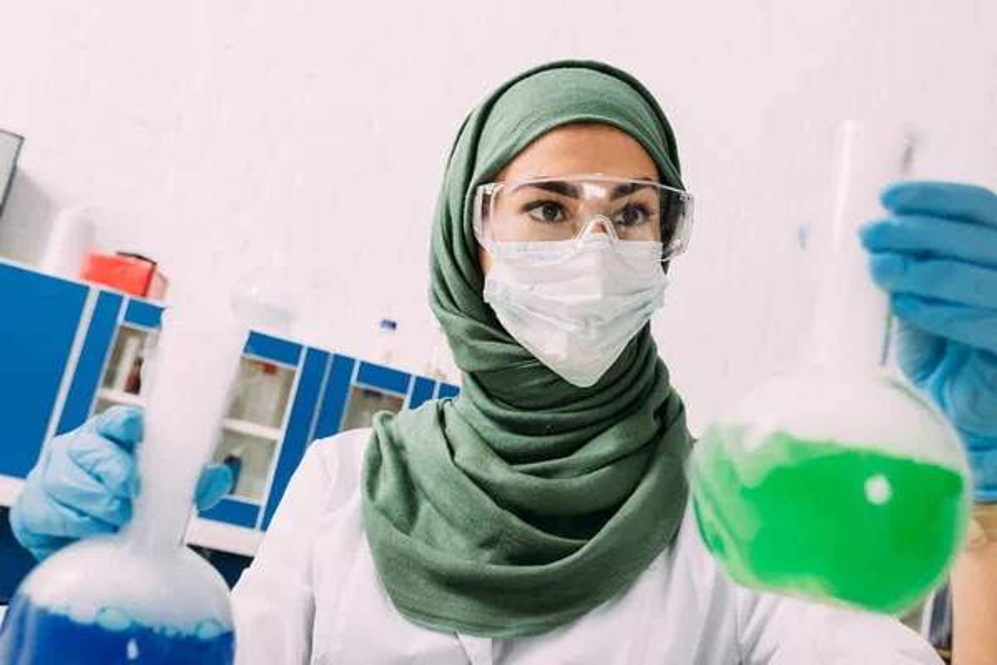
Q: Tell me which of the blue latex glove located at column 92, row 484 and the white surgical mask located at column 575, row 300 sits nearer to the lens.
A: blue latex glove
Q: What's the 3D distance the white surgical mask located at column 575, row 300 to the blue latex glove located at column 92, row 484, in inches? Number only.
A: 14.3
